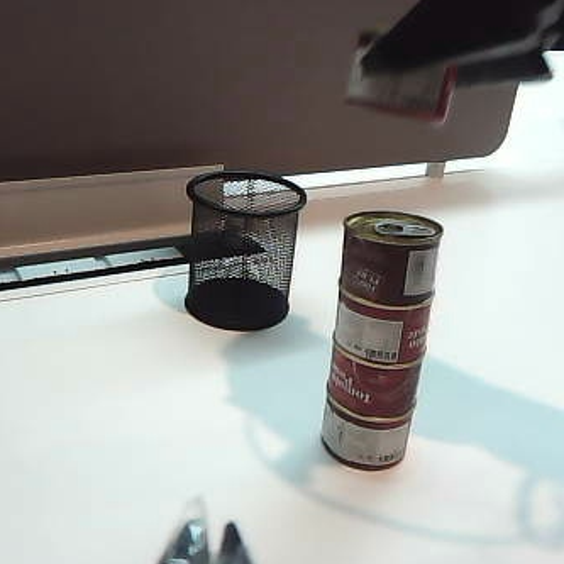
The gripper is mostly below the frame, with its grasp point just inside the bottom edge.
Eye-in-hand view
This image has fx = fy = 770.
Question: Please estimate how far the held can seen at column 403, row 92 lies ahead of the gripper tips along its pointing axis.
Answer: About 11.8 inches.

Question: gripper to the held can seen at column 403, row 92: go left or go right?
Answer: Right.

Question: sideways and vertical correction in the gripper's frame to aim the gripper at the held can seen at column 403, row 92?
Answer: Right: 2.6 inches; down: 1.4 inches.

